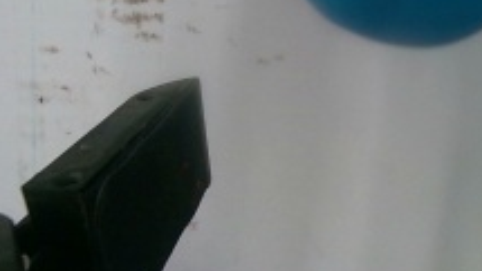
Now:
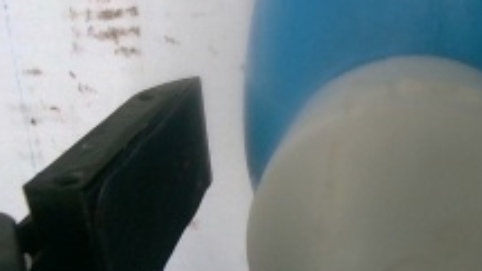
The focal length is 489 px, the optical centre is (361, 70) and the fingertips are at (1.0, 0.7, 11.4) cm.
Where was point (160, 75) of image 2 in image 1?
[177, 62]
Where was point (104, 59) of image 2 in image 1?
[123, 42]
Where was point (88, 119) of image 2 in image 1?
[98, 101]
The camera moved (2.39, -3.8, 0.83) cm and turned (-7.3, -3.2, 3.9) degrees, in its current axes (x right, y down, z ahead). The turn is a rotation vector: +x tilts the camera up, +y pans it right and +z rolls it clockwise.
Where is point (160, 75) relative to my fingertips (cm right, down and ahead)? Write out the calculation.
In image 1: (177, 62)
Lens distortion: small
With the camera's turn undone = (177, 62) rotated by (7.3, 3.2, -3.9) degrees = (204, 12)
Parallax in y = 12 − 75 = -63 px
Pixels from centre = 12 − 70 = -58 px
Depth = (focal length × move down − pixels from centre × move ahead) ÷ parallax = (489 × (-3.8) − (-58) × 0.83) ÷ (-63) = (-1858.2 − (-48.14)) ÷ (-63) = -1810.06 ÷ (-63) = 28.7 cm
Right of the camera = (x − centre x) × depth ÷ focal length = (160 − 361) × 28.7 ÷ 489 = -11.8 cm
Down from the camera = (y − centre y) × depth ÷ focal length = (75 − 70) × 28.7 ÷ 489 = 0.3 cm
From the fingertips = (right, down, depth) − fingertips = (-11.8, 0.3, 28.7) − (1.0, 0.7, 11.4) = (-12.8, -0.4, 17.3) cm
Would closing now pinch that exact spot? no
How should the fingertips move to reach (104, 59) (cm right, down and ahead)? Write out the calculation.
In image 1: (123, 42)
Lens distortion: small
With the camera's turn undone = (123, 42) rotated by (7.3, 3.2, -3.9) degrees = (150, -4)
Parallax in y = -4 − 59 = -63 px
Pixels from centre = -4 − 70 = -74 px
Depth = (focal length × move down − pixels from centre × move ahead) ÷ parallax = (489 × (-3.8) − (-74) × 0.83) ÷ (-63) = (-1858.2 − (-61.42)) ÷ (-63) = -1796.78 ÷ (-63) = 28.5 cm
Right of the camera ≈ -15.1 cm
Down from the camera ≈ -0.7 cm
From the fingertips = (right, down, depth) − fingertips = (-15.1, -0.7, 28.5) − (1.0, 0.7, 11.4) = (-16.1, -1.4, 17.1) cm
Would closing now pinch that exact spot? no
